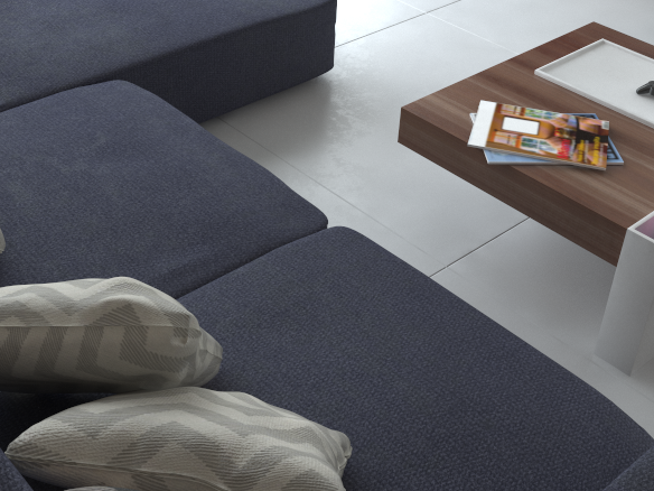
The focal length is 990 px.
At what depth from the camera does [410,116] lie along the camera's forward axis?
2.38m

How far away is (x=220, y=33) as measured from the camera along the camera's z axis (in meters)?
2.77

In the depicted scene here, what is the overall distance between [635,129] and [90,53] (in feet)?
4.60

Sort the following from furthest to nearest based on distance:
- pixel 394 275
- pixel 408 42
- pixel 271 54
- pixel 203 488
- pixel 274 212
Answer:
pixel 408 42 > pixel 271 54 > pixel 274 212 > pixel 394 275 > pixel 203 488

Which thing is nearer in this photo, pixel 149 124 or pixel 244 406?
pixel 244 406

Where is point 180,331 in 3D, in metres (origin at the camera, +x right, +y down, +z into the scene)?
(-0.20, 0.11, 1.32)

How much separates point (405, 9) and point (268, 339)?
221 cm

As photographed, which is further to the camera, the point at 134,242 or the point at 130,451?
the point at 134,242

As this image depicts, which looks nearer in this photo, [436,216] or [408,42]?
[436,216]

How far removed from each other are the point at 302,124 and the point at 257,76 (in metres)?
0.20

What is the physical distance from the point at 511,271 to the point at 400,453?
39.0 inches

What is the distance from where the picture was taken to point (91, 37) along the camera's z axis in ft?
8.70

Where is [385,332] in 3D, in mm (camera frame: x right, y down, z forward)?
(105, 154, 1794)

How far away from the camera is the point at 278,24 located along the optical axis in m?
2.89

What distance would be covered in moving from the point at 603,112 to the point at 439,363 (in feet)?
3.24

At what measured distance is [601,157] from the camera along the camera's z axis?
2227 millimetres

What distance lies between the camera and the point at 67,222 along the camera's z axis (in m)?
1.99

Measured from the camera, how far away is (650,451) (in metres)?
1.37

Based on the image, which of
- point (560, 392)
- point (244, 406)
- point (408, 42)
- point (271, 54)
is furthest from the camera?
point (408, 42)

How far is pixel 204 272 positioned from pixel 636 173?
987mm

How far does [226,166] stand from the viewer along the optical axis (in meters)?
2.22

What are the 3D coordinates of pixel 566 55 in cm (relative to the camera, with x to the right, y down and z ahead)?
(64, -51, 266)

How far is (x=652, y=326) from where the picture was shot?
214 centimetres
